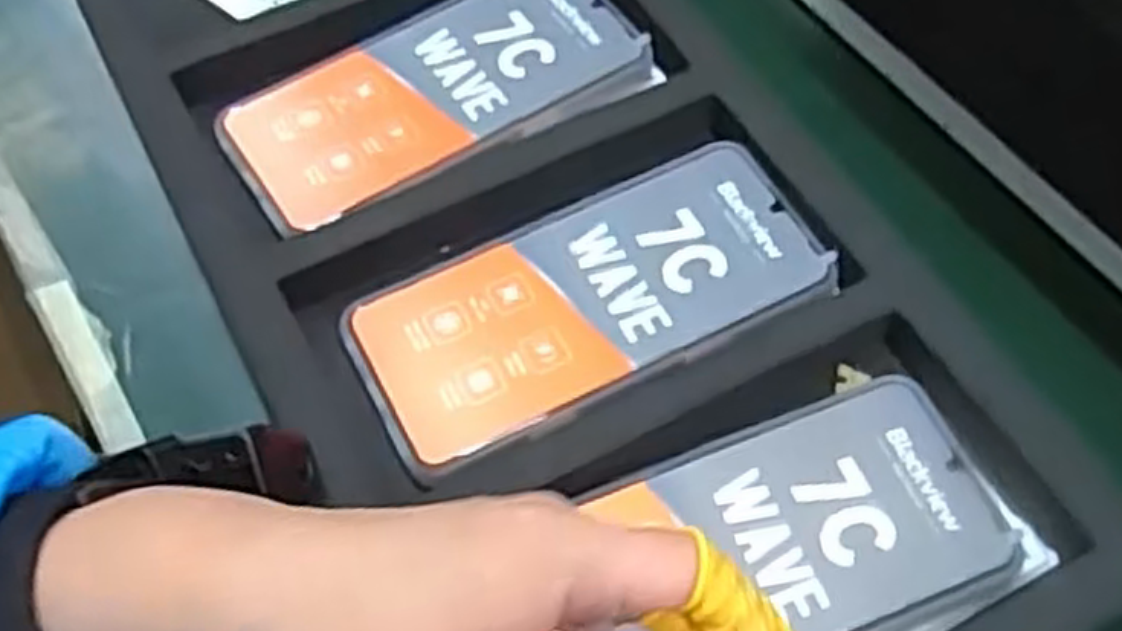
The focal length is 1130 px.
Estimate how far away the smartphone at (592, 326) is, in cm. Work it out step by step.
Edge pixels: (373, 398), (789, 204)
Actual size across the view ≈ 16.3 cm
Size in pixels = sqrt((789 - 373)^2 + (398 - 204)^2) = 459 px
Distance = focal length * actual size / size in pixels = 1130 * 16.3 / 459 = 40.1 cm
